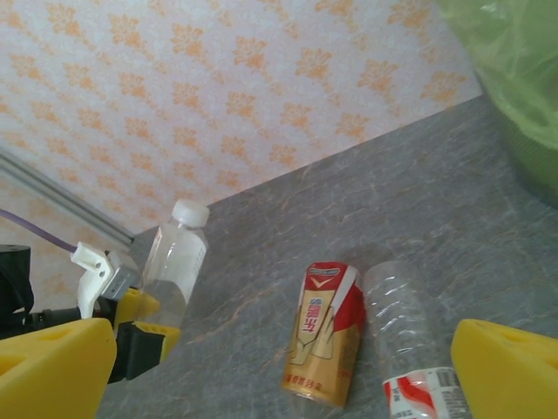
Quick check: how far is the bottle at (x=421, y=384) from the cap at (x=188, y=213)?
Roughly 0.279 meters
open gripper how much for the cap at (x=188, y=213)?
Roughly 0.027 meters
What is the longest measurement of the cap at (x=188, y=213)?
Roughly 0.039 meters
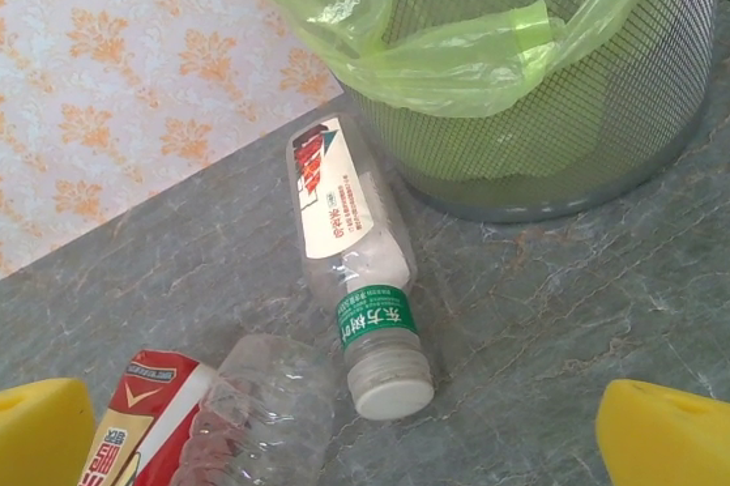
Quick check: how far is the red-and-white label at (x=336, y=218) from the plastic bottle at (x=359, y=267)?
Roughly 0.034 meters
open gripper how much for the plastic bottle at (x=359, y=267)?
Roughly 0.063 meters
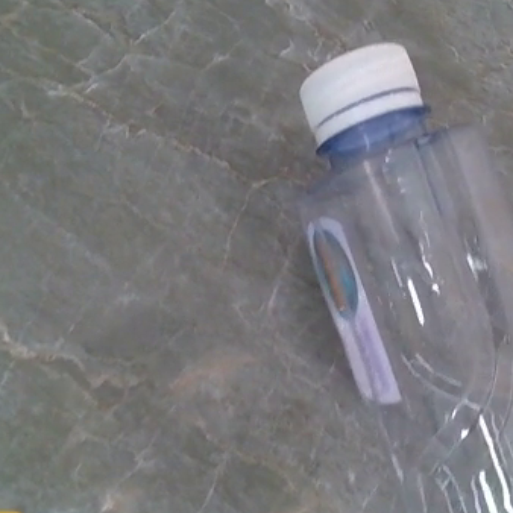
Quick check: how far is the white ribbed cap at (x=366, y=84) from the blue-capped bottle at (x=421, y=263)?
Roughly 0.048 meters
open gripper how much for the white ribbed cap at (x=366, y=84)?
Roughly 0.018 meters
